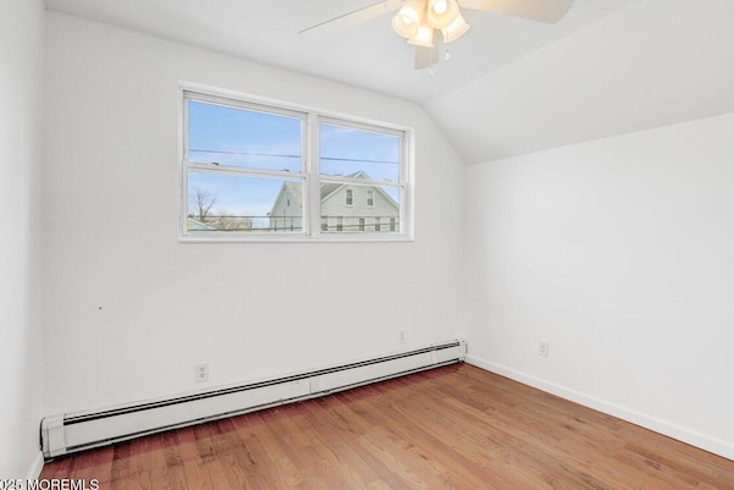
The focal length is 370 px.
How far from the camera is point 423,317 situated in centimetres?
365

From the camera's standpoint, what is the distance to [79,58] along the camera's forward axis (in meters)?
2.18

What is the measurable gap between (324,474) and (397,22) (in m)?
2.26

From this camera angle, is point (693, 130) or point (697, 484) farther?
point (693, 130)

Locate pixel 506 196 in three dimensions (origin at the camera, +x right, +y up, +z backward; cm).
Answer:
(133, 46, -353)

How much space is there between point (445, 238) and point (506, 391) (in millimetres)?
1516

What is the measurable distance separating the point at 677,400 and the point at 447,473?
1648 millimetres

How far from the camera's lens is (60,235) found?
214 cm

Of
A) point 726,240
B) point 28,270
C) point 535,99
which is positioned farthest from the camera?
point 535,99

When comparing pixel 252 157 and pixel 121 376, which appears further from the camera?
pixel 252 157

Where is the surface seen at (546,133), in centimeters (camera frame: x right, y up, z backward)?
(148, 91, -305)

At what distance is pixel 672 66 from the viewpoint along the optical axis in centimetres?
217

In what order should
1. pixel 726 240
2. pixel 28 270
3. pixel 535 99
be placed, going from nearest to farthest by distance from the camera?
pixel 28 270 < pixel 726 240 < pixel 535 99

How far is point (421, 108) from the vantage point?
3.60 metres

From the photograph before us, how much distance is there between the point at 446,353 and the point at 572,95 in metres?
2.51

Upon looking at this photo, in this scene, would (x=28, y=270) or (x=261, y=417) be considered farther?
(x=261, y=417)

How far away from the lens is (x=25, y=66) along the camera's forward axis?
1.75 meters

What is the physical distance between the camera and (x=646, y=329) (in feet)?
8.42

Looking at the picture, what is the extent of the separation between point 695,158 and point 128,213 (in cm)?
358

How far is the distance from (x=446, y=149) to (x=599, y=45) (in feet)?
5.41

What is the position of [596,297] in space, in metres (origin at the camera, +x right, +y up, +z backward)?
(1.77, -0.41, -2.85)

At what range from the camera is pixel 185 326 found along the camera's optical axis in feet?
8.17

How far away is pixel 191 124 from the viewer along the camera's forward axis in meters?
2.64
